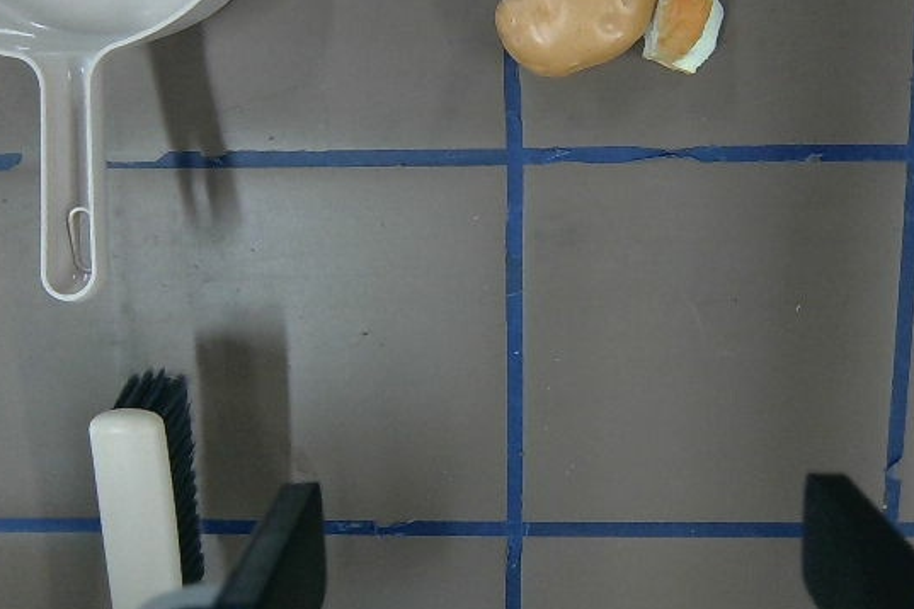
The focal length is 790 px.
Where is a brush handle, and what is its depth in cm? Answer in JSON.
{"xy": [130, 455], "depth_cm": 44.8}
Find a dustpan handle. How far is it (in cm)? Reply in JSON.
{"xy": [74, 160], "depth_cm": 40.6}
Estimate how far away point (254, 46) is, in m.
0.47
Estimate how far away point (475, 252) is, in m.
0.48
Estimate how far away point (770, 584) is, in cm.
50.9
